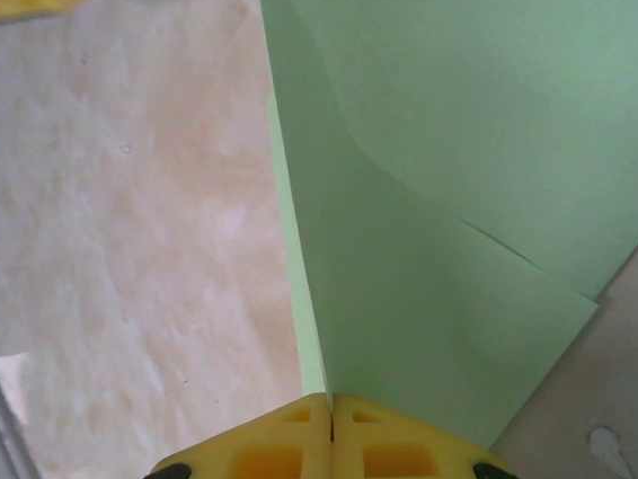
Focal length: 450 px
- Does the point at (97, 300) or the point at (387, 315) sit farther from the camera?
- The point at (97, 300)
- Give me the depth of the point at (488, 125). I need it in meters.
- Approx. 0.09 meters
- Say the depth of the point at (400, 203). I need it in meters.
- Approx. 0.10 meters
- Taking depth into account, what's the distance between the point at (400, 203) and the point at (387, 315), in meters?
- Approx. 0.03 meters
